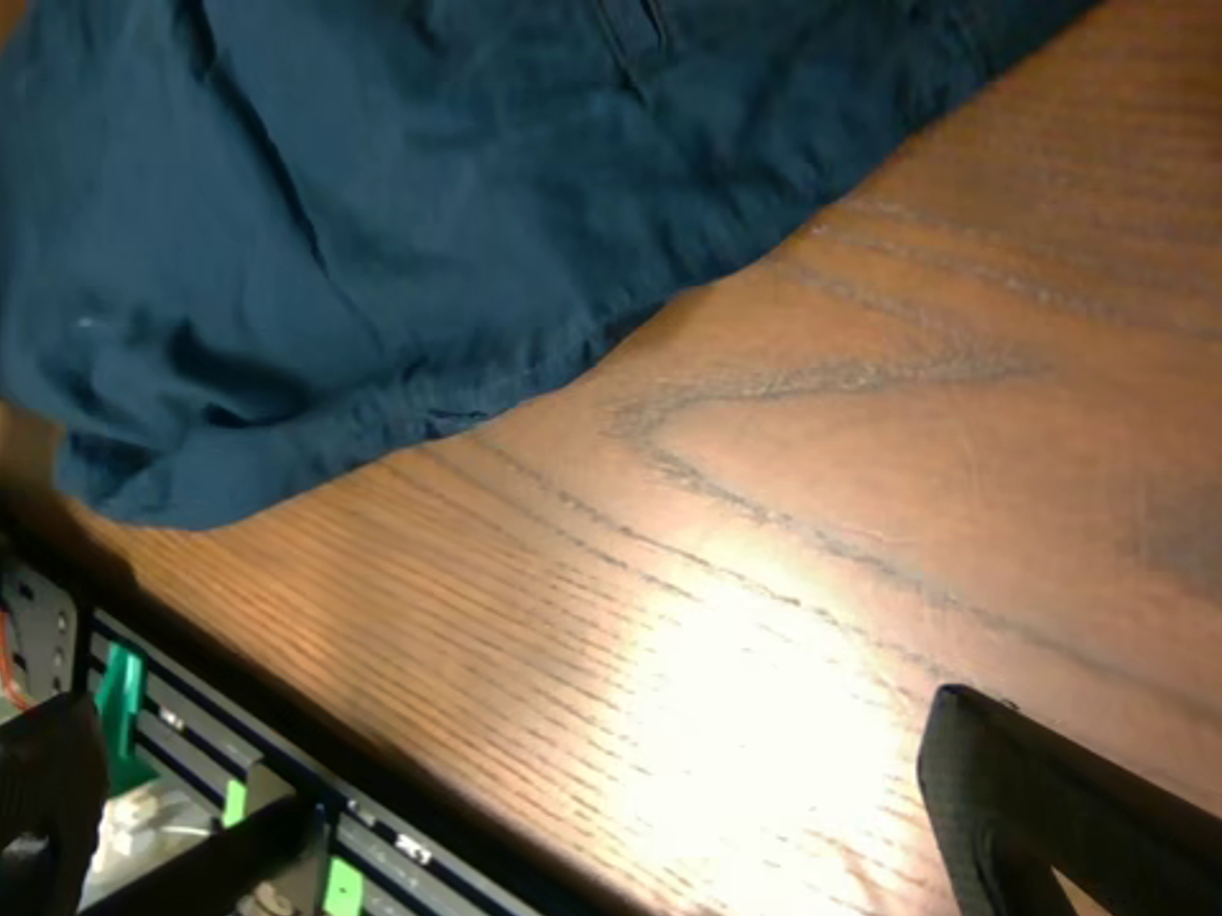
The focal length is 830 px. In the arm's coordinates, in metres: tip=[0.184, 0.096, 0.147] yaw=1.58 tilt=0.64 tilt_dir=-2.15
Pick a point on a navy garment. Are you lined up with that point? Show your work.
Navy garment: pixel (320, 215)
Going straight down, the gripper lands at: (816, 538)
Gap right in the image ≈ -0.162 m
Gap up in the image ≈ 0.100 m
Image right, in the arm's axes = (cos(yaw), sin(yaw)) = (cos(1.58), sin(1.58)) = (-0.009, 1.000)
Image up, in the arm's axes = (-sin(yaw), cos(yaw)) = (-1.000, -0.009)
Move = gap right × image right + gap up × image up = -0.162 × (-0.009, 1.000) + 0.100 × (-1.000, -0.009) = (-0.099, -0.163) m
New position = tip + move = (0.184, 0.096) + (-0.099, -0.163) = (0.085, -0.067) m
Distance to move = √((-0.099)² + (-0.163)²) = 0.191 m
Lined up (within 0.02 m)? 0.191 ≥ 0.02, so no
